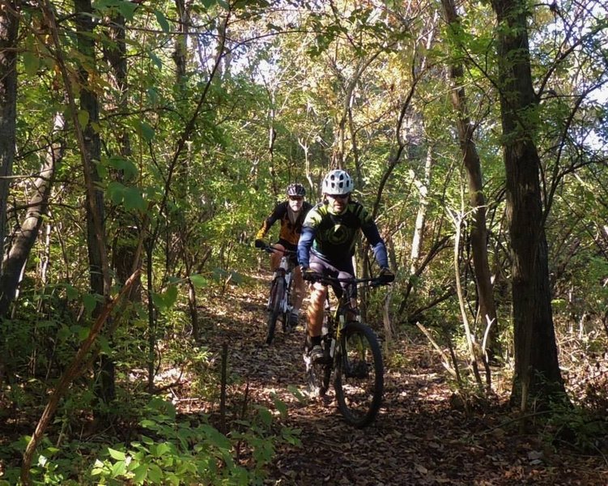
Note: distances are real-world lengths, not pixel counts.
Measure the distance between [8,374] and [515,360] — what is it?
4.28 meters

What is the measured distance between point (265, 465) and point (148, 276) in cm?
169

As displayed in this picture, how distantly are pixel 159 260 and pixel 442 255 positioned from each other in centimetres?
633

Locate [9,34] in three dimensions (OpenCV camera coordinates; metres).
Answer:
(-1.31, -0.92, 2.38)

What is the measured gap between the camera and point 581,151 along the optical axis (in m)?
4.13

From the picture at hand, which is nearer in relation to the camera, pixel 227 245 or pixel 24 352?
pixel 24 352

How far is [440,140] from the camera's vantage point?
324 inches

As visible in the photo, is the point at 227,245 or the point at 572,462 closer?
the point at 572,462

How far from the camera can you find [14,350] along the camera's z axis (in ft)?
13.8

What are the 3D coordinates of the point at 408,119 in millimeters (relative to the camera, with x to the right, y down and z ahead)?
(2965, -3505, 15234)

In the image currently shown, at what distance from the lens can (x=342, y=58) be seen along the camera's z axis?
12.9m

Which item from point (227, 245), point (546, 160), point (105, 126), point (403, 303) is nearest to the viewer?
point (105, 126)

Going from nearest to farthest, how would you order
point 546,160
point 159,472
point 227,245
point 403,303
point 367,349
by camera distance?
point 159,472, point 367,349, point 546,160, point 403,303, point 227,245

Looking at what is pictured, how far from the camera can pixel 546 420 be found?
4547 millimetres

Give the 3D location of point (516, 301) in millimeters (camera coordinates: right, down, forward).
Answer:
(1973, 546, 4992)

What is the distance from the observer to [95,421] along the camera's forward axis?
13.0ft

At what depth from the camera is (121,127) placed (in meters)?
4.11

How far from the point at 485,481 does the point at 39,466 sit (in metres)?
2.92

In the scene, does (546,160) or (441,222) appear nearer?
(546,160)

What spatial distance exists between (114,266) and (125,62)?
1.86 meters

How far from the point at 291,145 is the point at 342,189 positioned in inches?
586

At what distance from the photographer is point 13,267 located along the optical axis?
176 inches

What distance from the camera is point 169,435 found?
2629 mm
